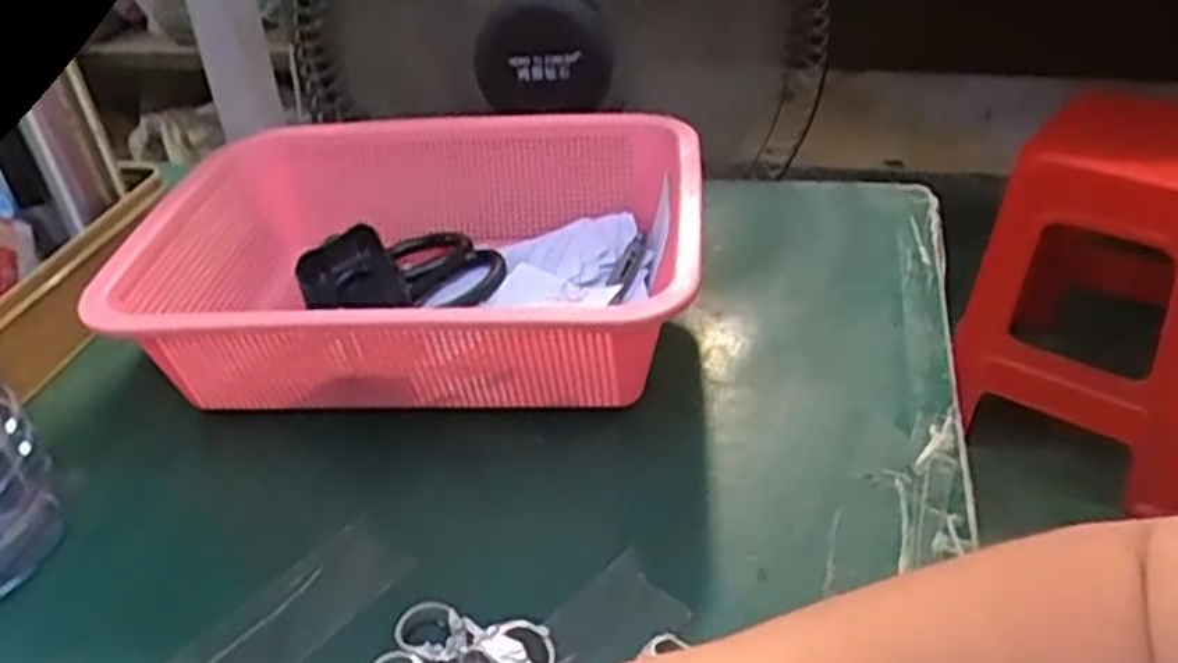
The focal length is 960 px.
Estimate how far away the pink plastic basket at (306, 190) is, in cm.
53.7
